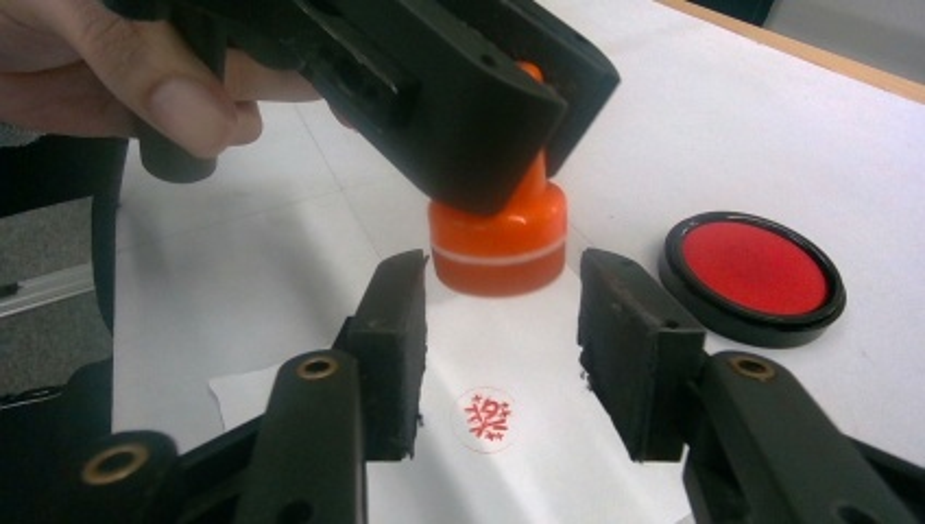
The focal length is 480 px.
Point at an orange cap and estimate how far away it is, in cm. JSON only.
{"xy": [498, 252], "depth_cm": 8.1}
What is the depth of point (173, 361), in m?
0.174
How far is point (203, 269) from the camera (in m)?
0.207
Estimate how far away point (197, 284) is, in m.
0.201
